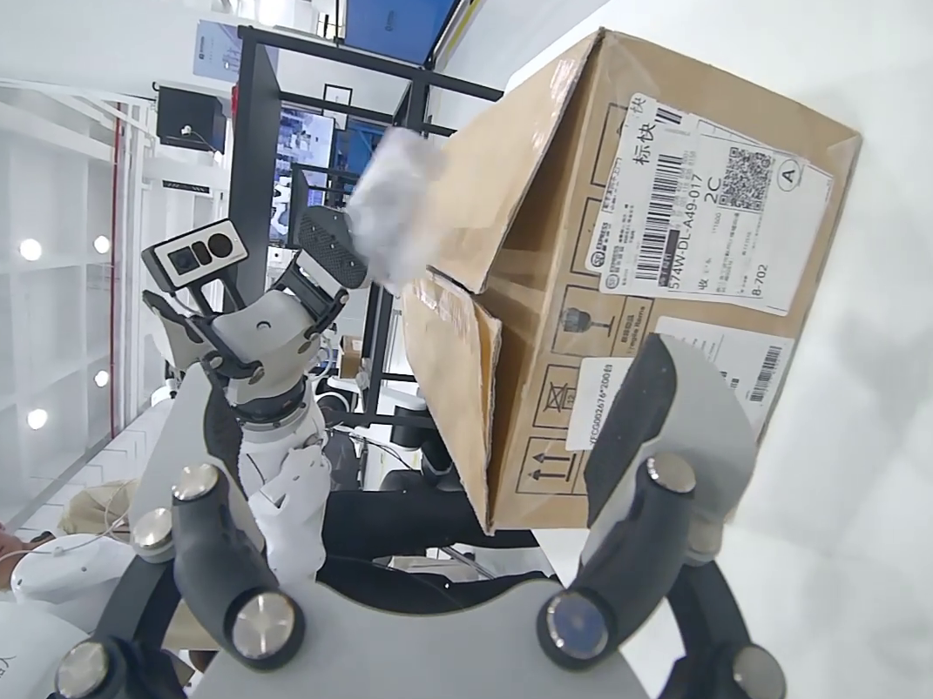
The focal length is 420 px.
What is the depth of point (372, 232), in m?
0.260
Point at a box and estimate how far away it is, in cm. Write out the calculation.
Position in the image: (638, 191)
Edges: (526, 527), (685, 56)
Apparent size = sqrt((685 - 526)**2 + (527 - 56)**2) = 497 px
Physical size ~ 23.6 cm
Depth = focal length * physical size / apparent size = 420 * 23.6 / 497 = 19.9 cm
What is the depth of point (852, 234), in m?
0.208
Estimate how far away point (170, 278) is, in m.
0.286
